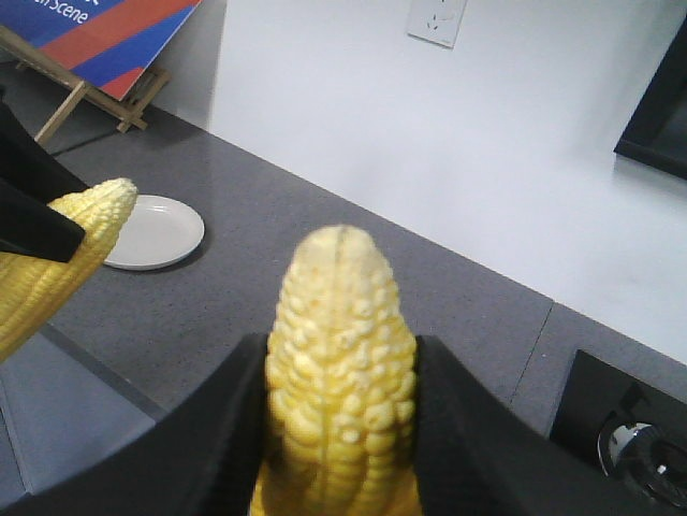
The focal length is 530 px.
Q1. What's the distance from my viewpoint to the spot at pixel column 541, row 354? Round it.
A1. about 82 cm

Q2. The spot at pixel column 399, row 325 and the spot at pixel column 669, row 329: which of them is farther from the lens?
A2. the spot at pixel column 669, row 329

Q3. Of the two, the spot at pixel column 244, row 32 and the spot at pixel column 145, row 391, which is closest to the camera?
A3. the spot at pixel column 145, row 391

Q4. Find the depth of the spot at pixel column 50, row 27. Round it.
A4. about 106 cm

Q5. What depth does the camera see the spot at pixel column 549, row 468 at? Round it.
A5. about 7 cm

